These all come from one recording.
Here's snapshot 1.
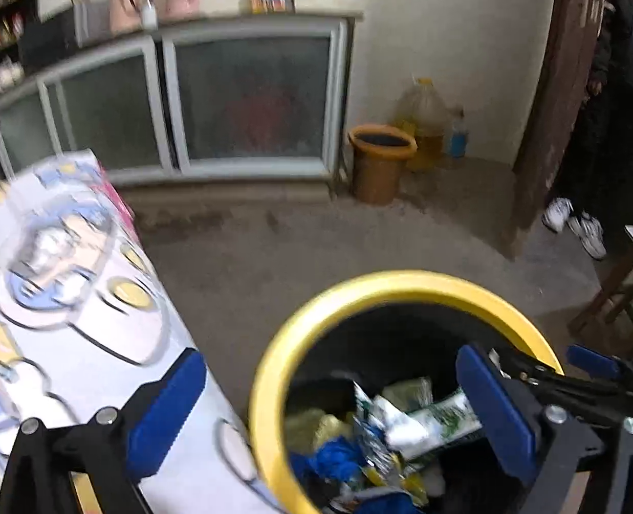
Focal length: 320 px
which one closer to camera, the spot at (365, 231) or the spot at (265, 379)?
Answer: The spot at (265, 379).
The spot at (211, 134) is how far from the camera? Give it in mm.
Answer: Around 1082 mm.
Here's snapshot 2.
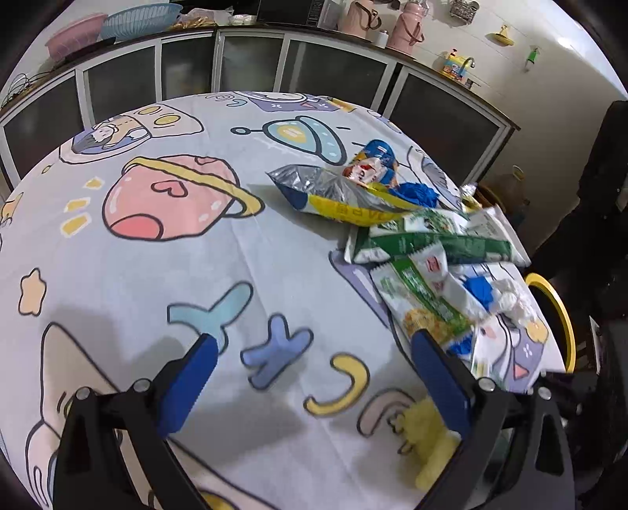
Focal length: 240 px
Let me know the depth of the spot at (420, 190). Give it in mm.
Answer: Around 268 mm.
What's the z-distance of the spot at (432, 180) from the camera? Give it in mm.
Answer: Around 360 mm.
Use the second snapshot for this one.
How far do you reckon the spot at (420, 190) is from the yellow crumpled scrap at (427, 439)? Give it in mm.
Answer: Around 264 mm.
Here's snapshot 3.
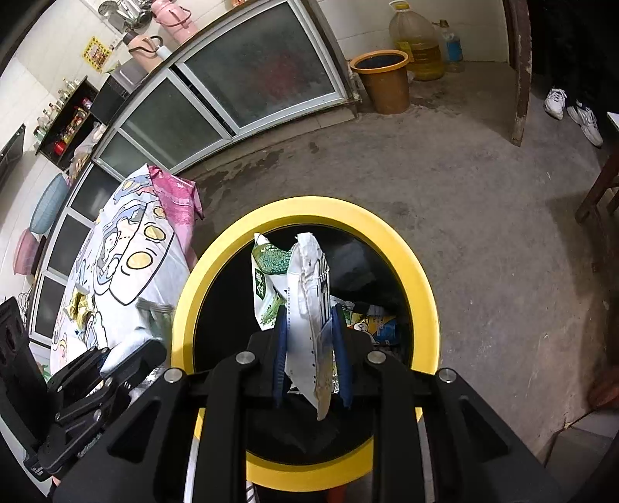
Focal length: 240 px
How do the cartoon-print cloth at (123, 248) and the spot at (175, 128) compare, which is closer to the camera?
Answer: The cartoon-print cloth at (123, 248).
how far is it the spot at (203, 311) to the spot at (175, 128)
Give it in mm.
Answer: Around 1267 mm.
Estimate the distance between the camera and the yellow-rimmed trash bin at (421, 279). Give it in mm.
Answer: Around 145 mm.
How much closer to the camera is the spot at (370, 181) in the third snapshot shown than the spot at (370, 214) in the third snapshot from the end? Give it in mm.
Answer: 402 mm.
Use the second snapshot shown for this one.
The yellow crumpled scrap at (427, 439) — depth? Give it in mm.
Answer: Around 117 mm.
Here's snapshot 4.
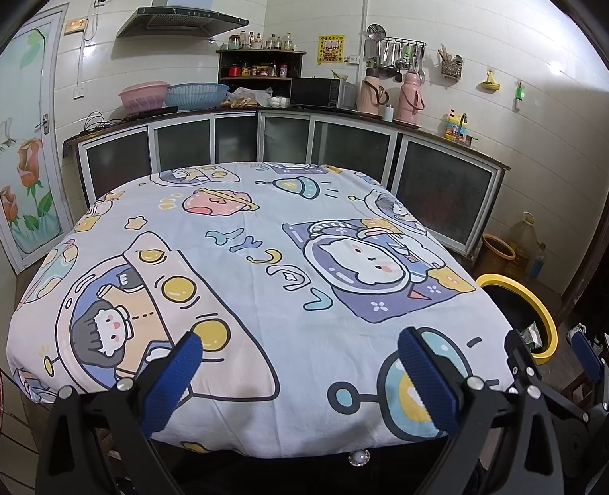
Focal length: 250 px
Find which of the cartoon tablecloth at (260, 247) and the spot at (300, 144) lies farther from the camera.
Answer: The spot at (300, 144).
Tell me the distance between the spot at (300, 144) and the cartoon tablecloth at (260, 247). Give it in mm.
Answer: Around 1514 mm.
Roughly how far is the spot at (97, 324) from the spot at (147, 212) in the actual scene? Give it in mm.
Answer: Around 306 mm.
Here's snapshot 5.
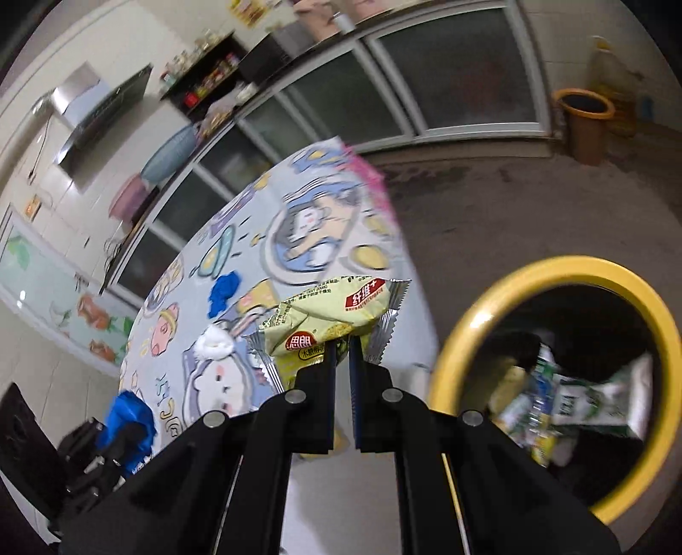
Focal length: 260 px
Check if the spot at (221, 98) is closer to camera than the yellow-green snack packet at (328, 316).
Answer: No.
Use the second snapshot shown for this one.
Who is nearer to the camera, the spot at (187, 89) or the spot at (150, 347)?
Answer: The spot at (150, 347).
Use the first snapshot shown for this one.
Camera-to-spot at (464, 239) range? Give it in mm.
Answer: Around 1133 mm.
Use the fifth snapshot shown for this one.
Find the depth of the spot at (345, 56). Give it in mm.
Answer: Around 826 mm.
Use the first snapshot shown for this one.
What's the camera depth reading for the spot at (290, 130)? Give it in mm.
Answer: Around 1088 mm.
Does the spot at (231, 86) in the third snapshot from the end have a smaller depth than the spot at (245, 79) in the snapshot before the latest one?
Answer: Yes.
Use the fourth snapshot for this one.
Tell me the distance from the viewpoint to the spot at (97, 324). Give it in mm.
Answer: Around 206 mm.
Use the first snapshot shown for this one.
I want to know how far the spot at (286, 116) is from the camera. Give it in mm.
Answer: Around 1050 mm.
